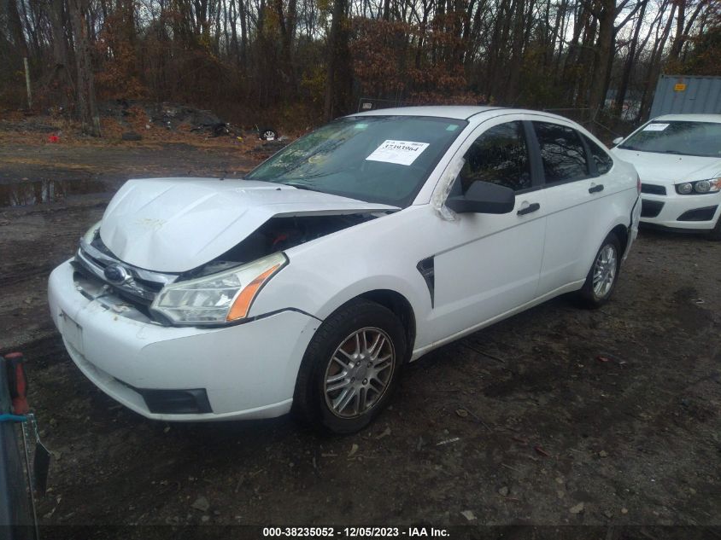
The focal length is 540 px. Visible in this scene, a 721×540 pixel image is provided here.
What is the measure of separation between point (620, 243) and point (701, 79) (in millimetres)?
10303

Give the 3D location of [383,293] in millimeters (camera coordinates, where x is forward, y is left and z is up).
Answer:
(2834, -119, -121)

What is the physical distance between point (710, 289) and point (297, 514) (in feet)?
16.8

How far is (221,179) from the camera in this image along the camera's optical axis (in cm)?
374

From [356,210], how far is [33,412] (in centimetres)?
209

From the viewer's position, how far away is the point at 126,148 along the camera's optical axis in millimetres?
15253

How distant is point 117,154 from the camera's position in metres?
13.8

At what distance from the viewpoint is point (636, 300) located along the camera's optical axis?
5.20m

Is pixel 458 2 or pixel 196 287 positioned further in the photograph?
pixel 458 2

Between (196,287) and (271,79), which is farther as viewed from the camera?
(271,79)

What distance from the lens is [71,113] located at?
18.8 m

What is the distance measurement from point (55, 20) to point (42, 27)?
7.06m

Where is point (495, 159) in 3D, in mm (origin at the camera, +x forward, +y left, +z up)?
(3596, -903, 735)

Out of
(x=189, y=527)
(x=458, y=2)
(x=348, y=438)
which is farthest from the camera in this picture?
(x=458, y=2)

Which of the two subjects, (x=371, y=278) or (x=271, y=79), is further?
(x=271, y=79)

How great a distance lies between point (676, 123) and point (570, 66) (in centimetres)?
1729

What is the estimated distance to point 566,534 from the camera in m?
2.33

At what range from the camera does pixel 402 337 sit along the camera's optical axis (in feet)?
9.72

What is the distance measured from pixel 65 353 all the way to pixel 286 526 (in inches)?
85.6

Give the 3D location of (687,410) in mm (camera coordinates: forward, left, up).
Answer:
(3330, -2017, -870)

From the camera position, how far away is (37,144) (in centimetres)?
1454

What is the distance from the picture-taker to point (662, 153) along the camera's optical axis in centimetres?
816

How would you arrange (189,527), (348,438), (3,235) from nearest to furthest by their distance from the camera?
(189,527), (348,438), (3,235)
